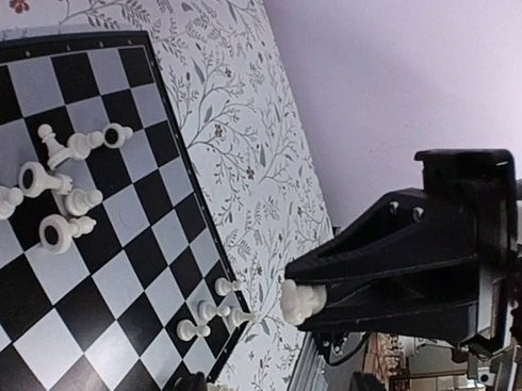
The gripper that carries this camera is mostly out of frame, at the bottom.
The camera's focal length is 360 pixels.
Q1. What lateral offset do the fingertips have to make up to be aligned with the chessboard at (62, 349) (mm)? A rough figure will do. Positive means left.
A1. 114

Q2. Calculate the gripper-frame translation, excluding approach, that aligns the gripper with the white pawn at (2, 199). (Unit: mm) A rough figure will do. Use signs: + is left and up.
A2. (130, 31)

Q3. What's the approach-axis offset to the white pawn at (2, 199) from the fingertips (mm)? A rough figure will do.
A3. 62

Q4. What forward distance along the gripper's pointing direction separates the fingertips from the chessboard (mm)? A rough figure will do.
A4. 47

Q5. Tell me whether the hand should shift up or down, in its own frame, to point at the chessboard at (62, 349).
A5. down

